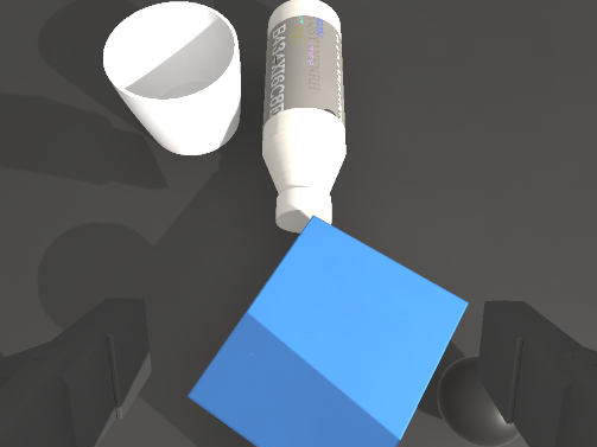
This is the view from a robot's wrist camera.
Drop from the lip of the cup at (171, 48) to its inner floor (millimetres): 57
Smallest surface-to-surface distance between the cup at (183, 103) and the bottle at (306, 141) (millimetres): 15
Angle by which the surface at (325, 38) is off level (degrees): 33
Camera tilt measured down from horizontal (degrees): 65
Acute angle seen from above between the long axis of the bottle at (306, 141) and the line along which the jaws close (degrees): 89
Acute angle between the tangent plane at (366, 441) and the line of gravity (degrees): 90
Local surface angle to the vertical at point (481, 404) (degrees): 67
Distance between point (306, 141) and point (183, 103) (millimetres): 67
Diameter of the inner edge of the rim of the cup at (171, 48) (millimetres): 69
